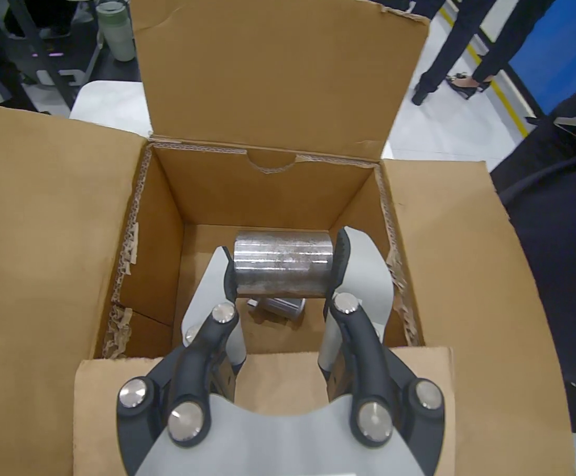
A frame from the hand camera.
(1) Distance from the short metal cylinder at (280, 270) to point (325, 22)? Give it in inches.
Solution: 7.3 inches
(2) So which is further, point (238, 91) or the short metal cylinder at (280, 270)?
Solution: point (238, 91)
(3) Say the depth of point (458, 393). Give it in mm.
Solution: 175 millimeters
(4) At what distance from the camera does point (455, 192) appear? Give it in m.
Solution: 0.247 meters
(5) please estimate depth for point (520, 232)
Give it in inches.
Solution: 9.4 inches
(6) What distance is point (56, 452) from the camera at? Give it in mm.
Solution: 125 millimeters
